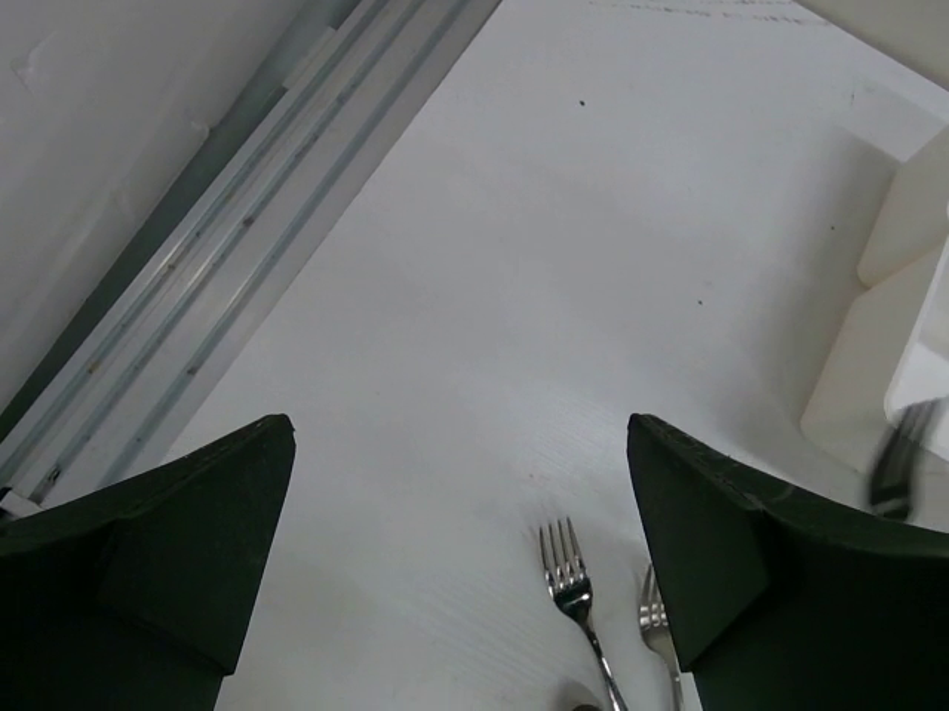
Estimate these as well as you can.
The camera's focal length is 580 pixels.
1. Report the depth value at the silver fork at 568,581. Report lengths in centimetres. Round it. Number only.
36
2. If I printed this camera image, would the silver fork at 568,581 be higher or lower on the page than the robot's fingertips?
lower
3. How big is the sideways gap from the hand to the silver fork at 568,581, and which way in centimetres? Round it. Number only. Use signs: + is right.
6
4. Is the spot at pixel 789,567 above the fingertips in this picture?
no
